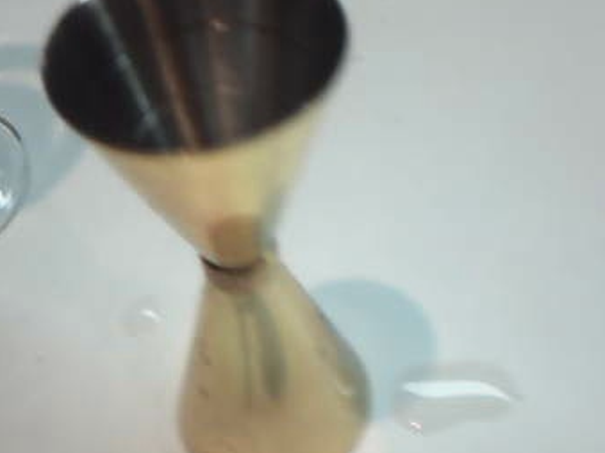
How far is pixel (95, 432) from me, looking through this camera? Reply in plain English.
Its depth is about 21.4 centimeters.
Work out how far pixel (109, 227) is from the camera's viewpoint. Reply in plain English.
Roughly 25.4 centimeters from the viewpoint.
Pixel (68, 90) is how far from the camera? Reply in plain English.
About 11.8 centimeters from the camera.
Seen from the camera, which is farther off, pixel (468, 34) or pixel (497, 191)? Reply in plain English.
Pixel (468, 34), it's more distant.
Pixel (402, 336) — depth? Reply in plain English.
It's roughly 22.4 centimeters from the lens.
